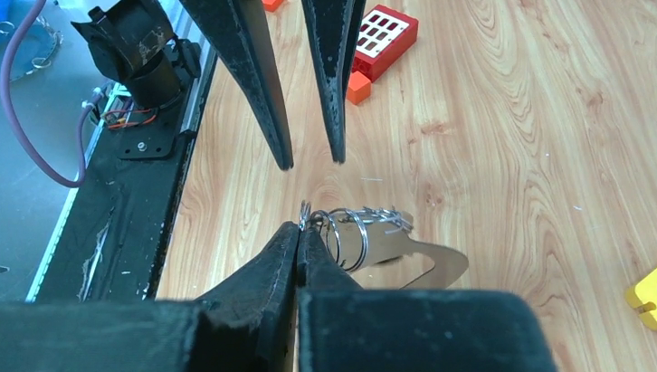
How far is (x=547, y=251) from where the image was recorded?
1.191ft

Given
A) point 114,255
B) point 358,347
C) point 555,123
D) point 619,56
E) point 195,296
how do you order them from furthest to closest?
point 619,56 → point 555,123 → point 114,255 → point 195,296 → point 358,347

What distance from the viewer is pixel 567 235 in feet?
1.211

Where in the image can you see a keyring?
(364, 229)

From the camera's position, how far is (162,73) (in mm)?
458

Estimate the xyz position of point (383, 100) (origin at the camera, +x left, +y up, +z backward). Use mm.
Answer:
(-66, 105, -475)

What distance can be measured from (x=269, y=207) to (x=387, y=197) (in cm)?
12.6

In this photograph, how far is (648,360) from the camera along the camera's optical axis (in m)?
0.312

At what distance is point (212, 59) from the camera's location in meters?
0.545

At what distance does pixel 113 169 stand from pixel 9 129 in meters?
0.192

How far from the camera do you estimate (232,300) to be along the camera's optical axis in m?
0.078

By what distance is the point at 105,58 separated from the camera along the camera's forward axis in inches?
15.60

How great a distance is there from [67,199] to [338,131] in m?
0.426

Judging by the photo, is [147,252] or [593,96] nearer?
[147,252]

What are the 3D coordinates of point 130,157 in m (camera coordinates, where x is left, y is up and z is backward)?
(0.238, 0.034, -0.458)

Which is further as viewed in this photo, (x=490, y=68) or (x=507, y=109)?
(x=490, y=68)

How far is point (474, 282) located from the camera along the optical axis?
0.355 m

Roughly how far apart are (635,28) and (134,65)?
0.600 metres
